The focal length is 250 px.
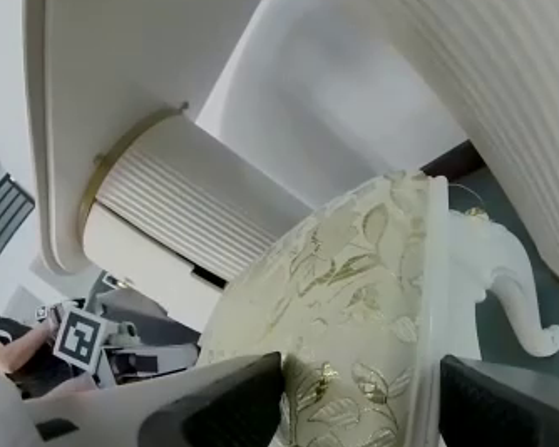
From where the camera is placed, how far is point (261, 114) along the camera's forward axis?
81.6cm

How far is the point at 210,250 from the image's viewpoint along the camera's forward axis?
20.29 inches

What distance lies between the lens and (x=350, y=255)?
108 millimetres

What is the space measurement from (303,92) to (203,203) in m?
0.449

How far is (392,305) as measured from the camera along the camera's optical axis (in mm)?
86

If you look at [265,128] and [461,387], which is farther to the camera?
[265,128]

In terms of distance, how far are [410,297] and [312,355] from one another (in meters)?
0.047

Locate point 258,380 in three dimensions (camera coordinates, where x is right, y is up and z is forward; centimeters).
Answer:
(-1.0, -5.3, 8.0)

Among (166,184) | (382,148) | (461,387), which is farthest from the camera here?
(382,148)

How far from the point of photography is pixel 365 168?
0.818 meters

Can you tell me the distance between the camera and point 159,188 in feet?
1.614

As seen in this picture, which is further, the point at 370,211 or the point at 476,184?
the point at 476,184

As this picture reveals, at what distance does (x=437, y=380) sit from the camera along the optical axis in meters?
0.066

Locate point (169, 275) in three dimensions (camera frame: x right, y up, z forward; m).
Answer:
(-0.232, -0.105, 0.537)

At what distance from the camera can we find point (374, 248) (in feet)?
0.333

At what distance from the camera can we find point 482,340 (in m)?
0.343

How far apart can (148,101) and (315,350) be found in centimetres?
55.8

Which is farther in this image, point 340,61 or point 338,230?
point 340,61

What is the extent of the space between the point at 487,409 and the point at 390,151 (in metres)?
0.810

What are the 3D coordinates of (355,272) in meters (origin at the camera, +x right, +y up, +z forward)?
(0.031, -0.021, 0.102)

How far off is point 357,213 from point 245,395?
0.291ft

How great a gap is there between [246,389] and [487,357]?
1.587ft

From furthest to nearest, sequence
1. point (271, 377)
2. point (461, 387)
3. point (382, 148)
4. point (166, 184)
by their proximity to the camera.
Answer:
1. point (382, 148)
2. point (166, 184)
3. point (271, 377)
4. point (461, 387)
